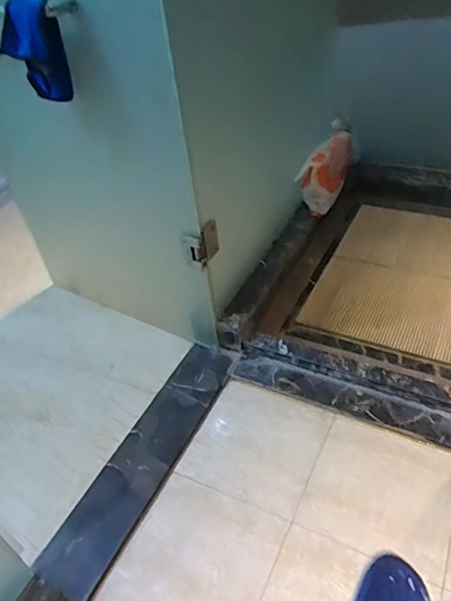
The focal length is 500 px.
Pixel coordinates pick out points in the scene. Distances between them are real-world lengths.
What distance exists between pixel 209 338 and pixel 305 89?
73.5 cm

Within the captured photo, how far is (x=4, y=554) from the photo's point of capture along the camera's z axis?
82.8cm

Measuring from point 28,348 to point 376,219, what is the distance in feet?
3.785

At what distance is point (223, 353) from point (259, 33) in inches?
31.04

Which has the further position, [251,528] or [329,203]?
[329,203]

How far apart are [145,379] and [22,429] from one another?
1.048ft

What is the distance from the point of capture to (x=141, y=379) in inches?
51.80

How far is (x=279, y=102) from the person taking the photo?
4.175ft

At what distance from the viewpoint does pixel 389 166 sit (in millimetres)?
1881

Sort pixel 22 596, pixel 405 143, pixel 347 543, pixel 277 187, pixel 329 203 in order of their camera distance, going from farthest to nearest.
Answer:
pixel 405 143 → pixel 329 203 → pixel 277 187 → pixel 347 543 → pixel 22 596

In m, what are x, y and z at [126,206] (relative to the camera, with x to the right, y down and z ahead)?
(-0.316, -0.302, 1.599)

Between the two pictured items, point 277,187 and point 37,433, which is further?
point 277,187

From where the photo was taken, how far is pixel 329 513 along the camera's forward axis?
3.328 feet

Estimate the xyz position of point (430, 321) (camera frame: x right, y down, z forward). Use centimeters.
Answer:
(57.2, 6.0, 138.4)

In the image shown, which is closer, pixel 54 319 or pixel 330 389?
pixel 330 389

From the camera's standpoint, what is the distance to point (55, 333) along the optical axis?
1446 mm

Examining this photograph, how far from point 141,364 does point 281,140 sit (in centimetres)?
71.3

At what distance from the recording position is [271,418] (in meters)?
1.206

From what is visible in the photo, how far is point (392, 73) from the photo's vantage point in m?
1.785

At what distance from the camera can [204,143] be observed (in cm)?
108.0

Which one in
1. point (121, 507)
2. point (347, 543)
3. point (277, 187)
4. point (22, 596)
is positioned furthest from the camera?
point (277, 187)

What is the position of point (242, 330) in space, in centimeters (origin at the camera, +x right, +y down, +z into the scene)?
(4.6, 8.1, 132.6)

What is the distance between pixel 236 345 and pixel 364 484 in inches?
18.86
